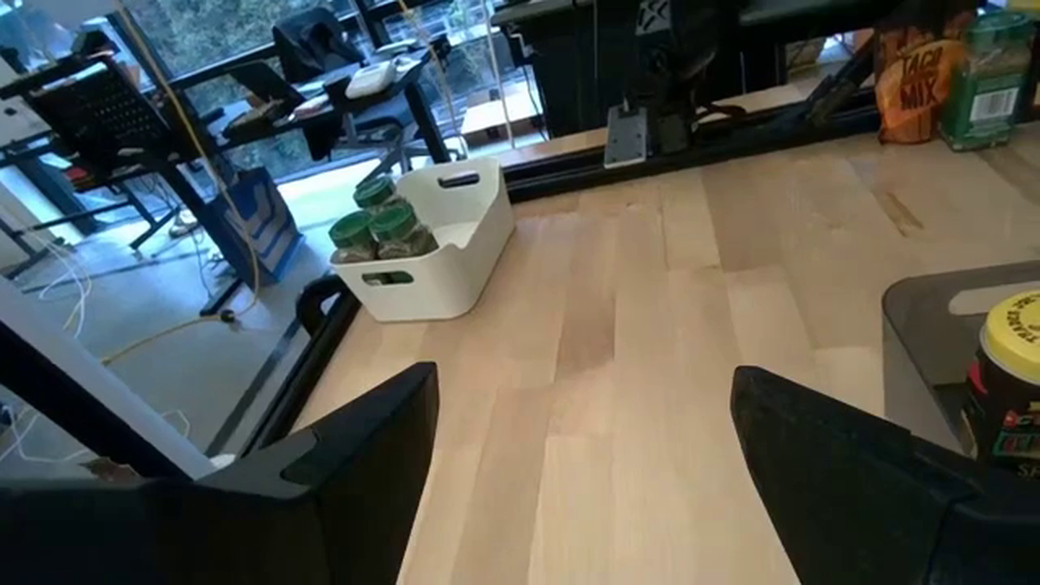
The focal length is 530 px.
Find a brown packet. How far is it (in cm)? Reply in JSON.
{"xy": [918, 56], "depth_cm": 48.0}
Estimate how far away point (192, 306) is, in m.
2.82
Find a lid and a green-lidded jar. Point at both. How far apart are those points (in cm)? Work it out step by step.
Lid: at (1013, 319), depth ≈ 21.5 cm
Green-lidded jar: at (407, 241), depth ≈ 48.3 cm
Gap in the image plane ≈ 31.6 cm
Depth gap = 48.3 − 21.5 = 26.8 cm
Total distance = √(gap in the image plane² + depth gap²) = √(31.6² + 26.8²) = 41.4 cm
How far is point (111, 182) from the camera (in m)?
2.14
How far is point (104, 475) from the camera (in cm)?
31.1
